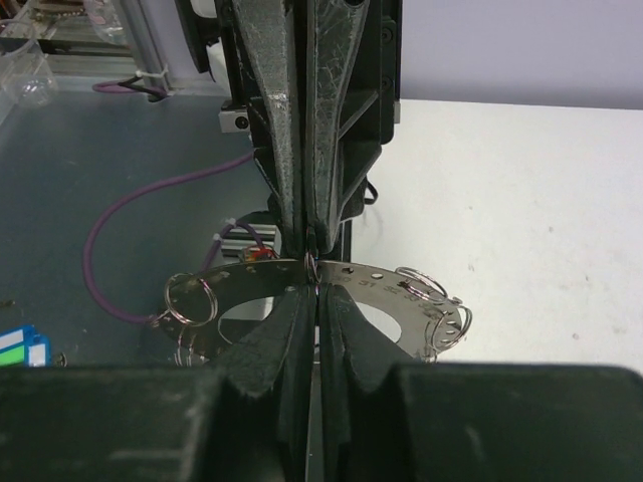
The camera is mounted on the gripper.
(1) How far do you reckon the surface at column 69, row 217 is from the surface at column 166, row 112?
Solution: about 8.1 inches
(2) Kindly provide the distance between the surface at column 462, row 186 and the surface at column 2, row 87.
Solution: about 26.3 inches
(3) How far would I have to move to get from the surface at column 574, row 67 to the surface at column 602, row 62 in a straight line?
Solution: about 1.4 inches
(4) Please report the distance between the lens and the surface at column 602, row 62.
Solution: about 23.9 inches
